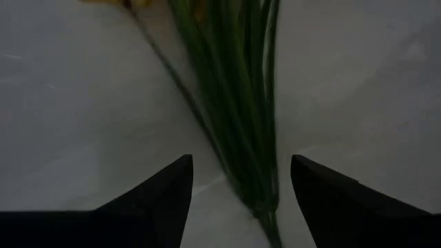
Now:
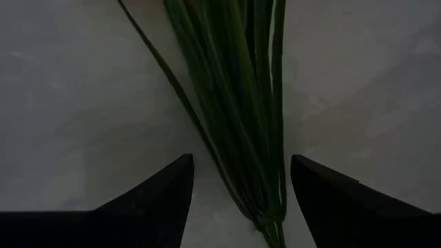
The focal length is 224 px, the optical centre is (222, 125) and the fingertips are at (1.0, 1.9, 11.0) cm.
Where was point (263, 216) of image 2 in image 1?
[259, 205]
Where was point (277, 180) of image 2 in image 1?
[270, 174]
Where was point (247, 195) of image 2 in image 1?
[246, 188]
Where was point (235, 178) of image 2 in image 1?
[237, 175]
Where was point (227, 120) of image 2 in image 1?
[232, 125]
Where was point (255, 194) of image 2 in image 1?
[254, 188]
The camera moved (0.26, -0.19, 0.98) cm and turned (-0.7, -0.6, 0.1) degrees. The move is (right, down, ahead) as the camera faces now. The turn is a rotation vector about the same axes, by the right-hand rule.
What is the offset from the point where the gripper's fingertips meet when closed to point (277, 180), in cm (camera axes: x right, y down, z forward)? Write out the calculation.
In image 1: (270, 174)
Lens distortion: small
Corrected for the turn = (270, 174) rotated by (0.7, 0.6, -0.1) degrees = (272, 171)
Parallax in y = 171 - 180 = -9 px, too small to triangulate
Depth: about 10.5 cm
Right of the camera = (x - centre x) * depth / focal length = (277 - 222) * 10.5 / 224 = 2.6 cm
Down from the camera = (y - centre y) * depth / focal length = (180 - 125) * 10.5 / 224 = 2.6 cm
Offset = (right, down, depth) - fingertips = (2.6, 2.6, 10.5) - (1.0, 1.9, 11.0) = (1.6, 0.7, -0.5) cm
Between the fingers? yes
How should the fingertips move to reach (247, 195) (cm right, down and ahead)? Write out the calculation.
In image 1: (246, 188)
Lens distortion: small
Corrected for the turn = (246, 188) rotated by (0.7, 0.6, -0.1) degrees = (248, 185)
Parallax in y = 185 - 195 = -10 px
Pixels from centre = 185 - 125 = 60 px
Depth = (focal length * move down - pixels from centre * move ahead) / parallax = (224 * (-0.19) - 60 * 0.98) / (-10) = (-42.56 - 58.8) / (-10) = -101.36 / (-10) = 10.1 cm
Right of the camera = (x - centre x) * depth / focal length = (247 - 222) * 10.1 / 224 = 1.1 cm
Down from the camera = (y - centre y) * depth / focal length = (195 - 125) * 10.1 / 224 = 3.2 cm
Offset = (right, down, depth) - fingertips = (1.1, 3.2, 10.1) - (1.0, 1.9, 11.0) = (0.1, 1.3, -0.9) cm
Between the fingers? yes
